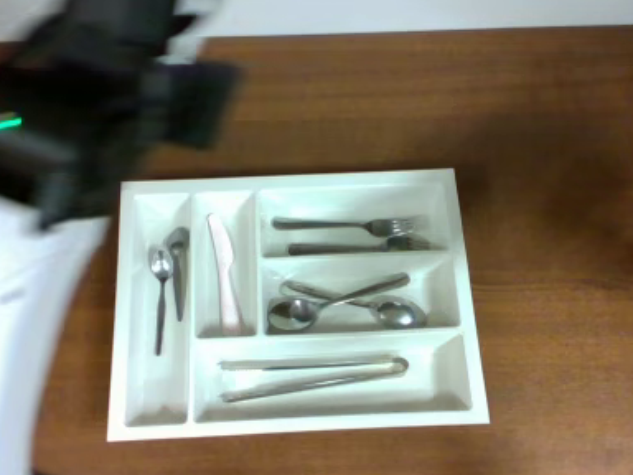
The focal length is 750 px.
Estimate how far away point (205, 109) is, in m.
0.562
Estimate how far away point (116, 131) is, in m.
0.373
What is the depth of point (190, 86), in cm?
53.3
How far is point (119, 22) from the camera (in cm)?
39.1
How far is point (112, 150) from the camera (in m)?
0.376
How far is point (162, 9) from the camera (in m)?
0.413
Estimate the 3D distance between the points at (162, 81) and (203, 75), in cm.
5.8
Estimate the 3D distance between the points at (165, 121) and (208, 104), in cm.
3.7
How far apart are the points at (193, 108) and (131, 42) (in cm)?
13.4
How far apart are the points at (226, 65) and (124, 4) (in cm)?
17.3
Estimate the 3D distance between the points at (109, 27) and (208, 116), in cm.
17.4
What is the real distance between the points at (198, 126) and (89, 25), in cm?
17.6
